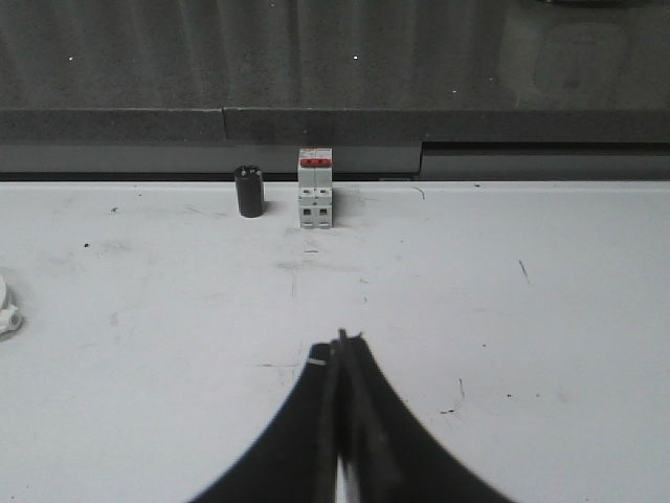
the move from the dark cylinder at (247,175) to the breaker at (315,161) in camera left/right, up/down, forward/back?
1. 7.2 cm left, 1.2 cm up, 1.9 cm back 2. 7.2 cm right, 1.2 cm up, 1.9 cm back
2
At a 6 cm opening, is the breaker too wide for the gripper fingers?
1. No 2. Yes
1
